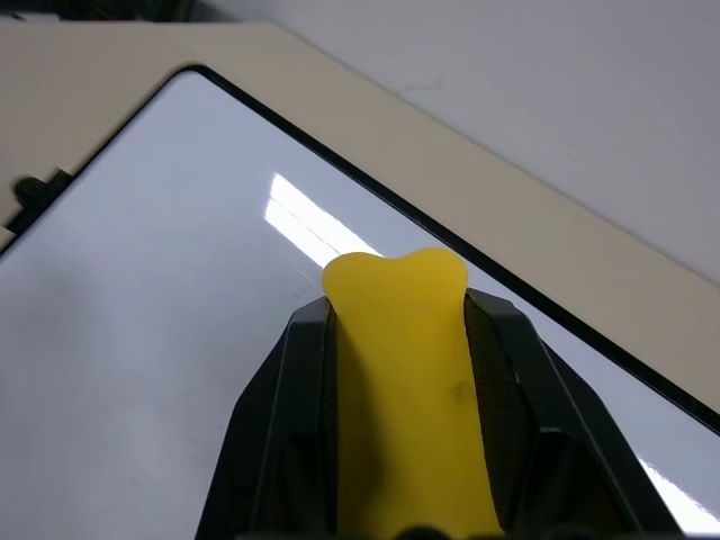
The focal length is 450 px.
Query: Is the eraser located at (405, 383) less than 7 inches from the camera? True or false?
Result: true
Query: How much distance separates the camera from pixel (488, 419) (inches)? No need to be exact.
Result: 3 inches
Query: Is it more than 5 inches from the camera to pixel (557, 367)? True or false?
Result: false
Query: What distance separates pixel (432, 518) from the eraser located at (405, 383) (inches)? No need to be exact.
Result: 1 inch
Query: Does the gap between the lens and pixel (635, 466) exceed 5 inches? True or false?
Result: false
